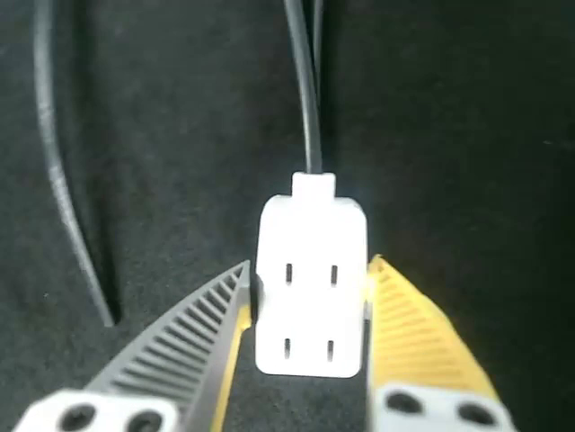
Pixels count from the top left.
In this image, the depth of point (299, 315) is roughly 11.0cm.
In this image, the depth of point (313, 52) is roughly 11.4cm.
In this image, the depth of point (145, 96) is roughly 12.1cm.
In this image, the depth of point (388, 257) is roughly 12.9cm.
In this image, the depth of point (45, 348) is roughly 14.5cm.
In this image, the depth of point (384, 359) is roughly 8.1cm.
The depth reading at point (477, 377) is 7.6cm.
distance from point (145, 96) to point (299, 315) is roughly 7.7cm
